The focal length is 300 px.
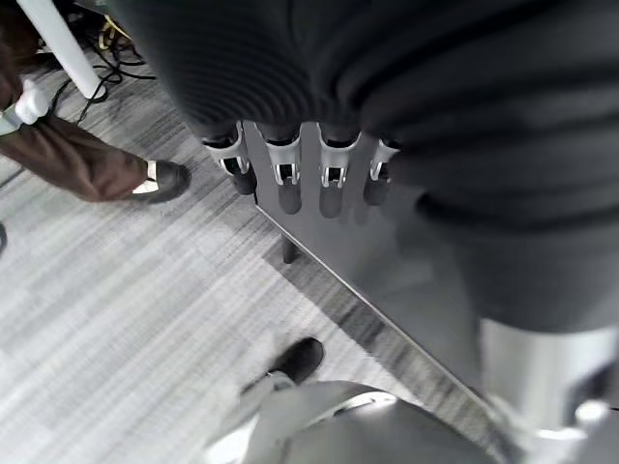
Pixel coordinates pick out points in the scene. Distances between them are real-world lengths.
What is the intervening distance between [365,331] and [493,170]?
615 mm

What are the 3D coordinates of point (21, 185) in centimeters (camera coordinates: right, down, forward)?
(-67.0, -15.0, 68.5)

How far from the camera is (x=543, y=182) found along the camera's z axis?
6.4cm

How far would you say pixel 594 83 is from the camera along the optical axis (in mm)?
48

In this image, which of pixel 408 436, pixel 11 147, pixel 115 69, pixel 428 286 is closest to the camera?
pixel 408 436

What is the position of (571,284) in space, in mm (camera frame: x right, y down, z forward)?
(59, 8, 71)

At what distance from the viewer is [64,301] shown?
2.014 ft

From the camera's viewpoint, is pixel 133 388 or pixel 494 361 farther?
pixel 133 388

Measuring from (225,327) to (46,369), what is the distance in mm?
334

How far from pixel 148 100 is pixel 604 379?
3.182ft

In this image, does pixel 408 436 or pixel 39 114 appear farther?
pixel 39 114

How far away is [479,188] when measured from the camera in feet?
0.238

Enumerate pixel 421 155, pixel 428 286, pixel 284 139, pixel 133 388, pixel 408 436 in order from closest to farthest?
1. pixel 421 155
2. pixel 284 139
3. pixel 408 436
4. pixel 428 286
5. pixel 133 388

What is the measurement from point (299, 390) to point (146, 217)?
60.5 cm

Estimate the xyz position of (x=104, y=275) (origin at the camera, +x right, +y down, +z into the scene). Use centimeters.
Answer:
(-44.3, 5.0, 63.6)

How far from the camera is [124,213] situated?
683 mm

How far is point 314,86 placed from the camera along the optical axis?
63 millimetres

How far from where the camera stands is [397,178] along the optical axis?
0.077 m

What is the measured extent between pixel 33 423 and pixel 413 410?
2.338ft

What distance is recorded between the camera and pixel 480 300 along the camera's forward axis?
0.082 metres

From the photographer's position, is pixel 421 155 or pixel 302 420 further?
pixel 302 420

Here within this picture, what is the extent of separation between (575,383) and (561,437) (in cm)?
2.9

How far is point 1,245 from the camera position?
63.7cm
